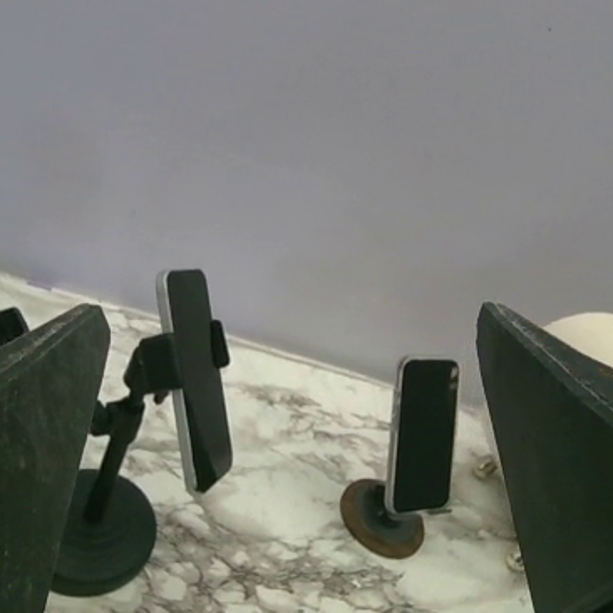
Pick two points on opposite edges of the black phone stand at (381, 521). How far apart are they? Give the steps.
True size: about 9.1 cm
Endpoints: (347, 489), (415, 553)
Apparent size = sqrt((415 - 347)^2 + (553 - 489)^2) = 93 px
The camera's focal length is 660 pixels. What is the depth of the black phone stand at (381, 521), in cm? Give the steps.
Distance from the camera = focal length * true size / apparent size = 660 * 9.1 / 93 = 64.6 cm
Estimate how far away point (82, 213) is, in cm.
77.7
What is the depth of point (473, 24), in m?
0.69
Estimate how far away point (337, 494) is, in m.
0.69
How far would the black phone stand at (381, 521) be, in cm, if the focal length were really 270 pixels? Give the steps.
Distance from the camera = focal length * true size / apparent size = 270 * 9.1 / 93 = 26.4 cm
